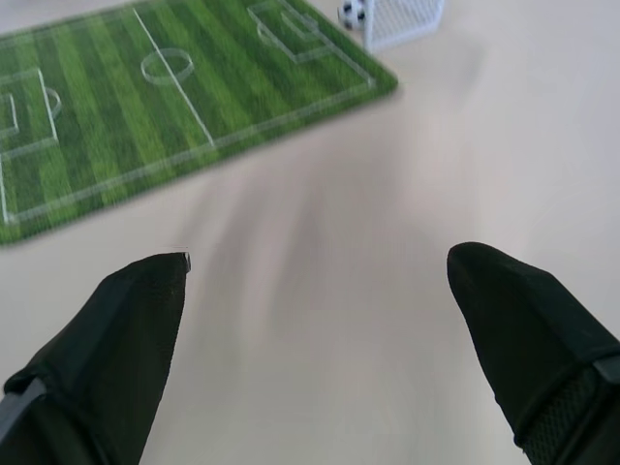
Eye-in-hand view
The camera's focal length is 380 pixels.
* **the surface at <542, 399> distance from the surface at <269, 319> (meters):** 0.099
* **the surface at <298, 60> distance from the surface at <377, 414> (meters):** 0.222
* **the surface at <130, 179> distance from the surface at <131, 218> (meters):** 0.026
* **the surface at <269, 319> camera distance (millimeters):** 147
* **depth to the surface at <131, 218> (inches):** 7.2
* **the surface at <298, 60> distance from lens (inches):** 10.1
